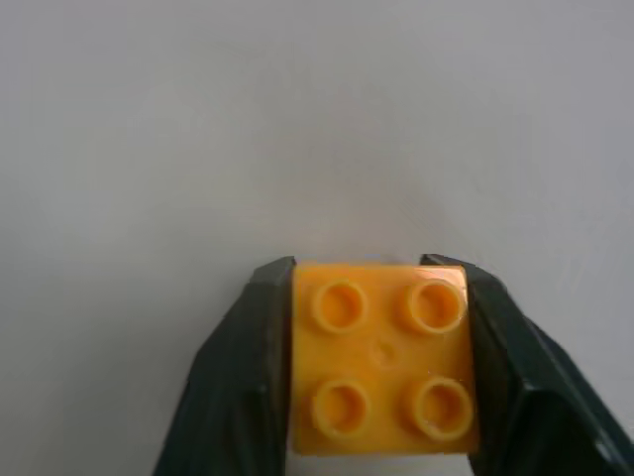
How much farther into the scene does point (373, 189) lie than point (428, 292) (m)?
0.041 m
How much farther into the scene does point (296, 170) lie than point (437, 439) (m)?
0.049 m
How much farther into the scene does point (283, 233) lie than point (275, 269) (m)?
0.021 m
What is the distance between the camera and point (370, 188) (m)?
0.116 m
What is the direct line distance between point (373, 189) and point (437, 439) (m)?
0.070 m
